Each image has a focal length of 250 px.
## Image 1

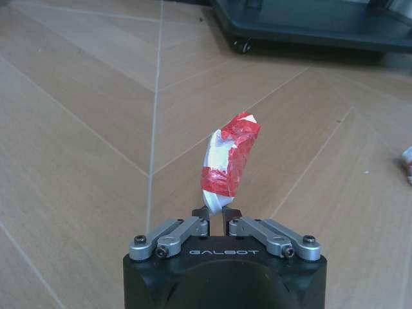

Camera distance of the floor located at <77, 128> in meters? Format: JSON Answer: {"estimate_m": 0.345}
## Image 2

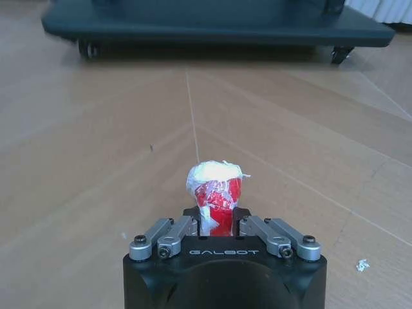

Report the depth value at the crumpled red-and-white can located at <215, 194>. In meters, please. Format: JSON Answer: {"estimate_m": 0.195}
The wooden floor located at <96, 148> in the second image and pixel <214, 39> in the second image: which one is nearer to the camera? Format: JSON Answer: {"estimate": "wooden floor located at <96, 148> in the second image"}
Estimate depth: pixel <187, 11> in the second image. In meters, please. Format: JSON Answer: {"estimate_m": 0.516}
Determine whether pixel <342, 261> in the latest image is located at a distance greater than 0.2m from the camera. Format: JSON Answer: {"estimate": true}
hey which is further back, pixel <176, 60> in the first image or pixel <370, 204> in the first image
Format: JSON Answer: {"estimate": "pixel <176, 60> in the first image"}
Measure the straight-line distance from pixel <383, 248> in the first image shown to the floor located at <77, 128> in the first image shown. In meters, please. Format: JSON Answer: {"estimate_m": 0.411}
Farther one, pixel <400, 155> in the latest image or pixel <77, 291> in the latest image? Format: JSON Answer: {"estimate": "pixel <400, 155> in the latest image"}
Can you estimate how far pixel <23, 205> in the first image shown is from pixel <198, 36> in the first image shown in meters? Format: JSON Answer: {"estimate_m": 0.583}
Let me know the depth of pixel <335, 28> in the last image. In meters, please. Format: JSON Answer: {"estimate_m": 0.507}
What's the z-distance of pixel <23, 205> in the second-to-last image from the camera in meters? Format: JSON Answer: {"estimate_m": 0.256}
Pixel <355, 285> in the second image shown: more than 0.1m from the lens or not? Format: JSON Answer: {"estimate": true}
